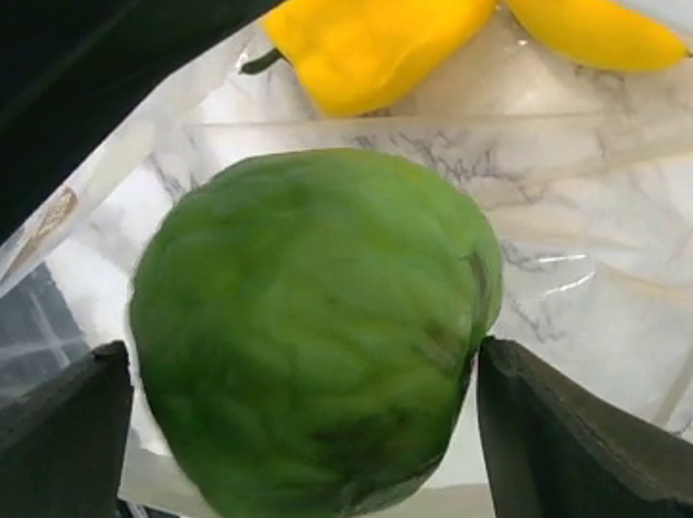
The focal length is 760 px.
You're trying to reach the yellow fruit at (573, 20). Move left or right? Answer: right
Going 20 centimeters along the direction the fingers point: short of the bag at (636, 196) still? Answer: no
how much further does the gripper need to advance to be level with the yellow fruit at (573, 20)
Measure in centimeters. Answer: about 15.2 centimeters
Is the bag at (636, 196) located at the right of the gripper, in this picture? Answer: yes
